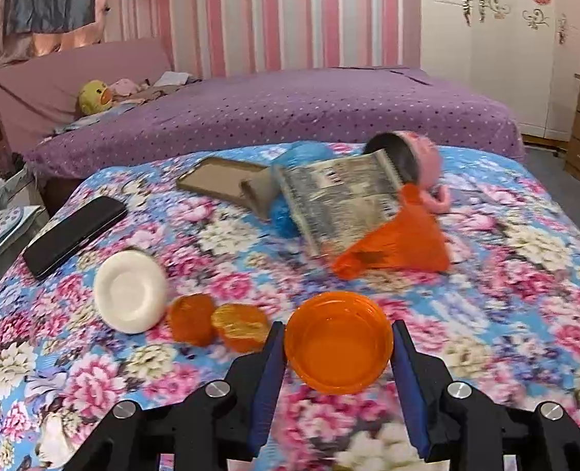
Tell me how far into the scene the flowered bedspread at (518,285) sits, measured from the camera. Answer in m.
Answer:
0.204 meters.
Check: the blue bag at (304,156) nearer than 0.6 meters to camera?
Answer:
Yes.
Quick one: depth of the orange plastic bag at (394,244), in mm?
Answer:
214 millimeters.
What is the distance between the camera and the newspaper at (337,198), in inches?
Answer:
10.3 inches.
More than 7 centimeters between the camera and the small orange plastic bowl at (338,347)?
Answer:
Yes.
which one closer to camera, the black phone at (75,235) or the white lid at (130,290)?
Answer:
The white lid.
